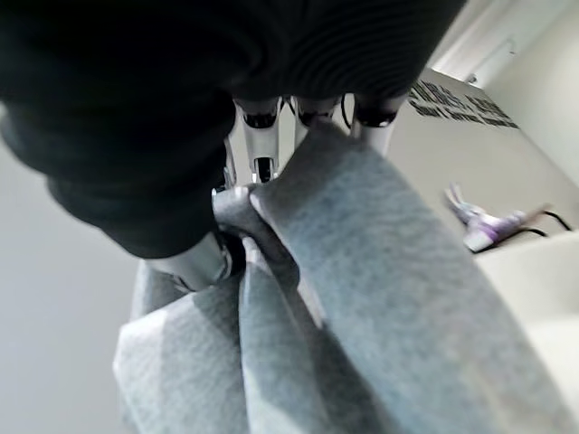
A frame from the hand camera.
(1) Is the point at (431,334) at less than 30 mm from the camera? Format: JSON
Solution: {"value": false}
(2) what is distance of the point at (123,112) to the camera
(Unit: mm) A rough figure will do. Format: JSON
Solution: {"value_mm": 51}
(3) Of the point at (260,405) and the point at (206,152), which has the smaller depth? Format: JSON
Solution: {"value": "point at (206,152)"}
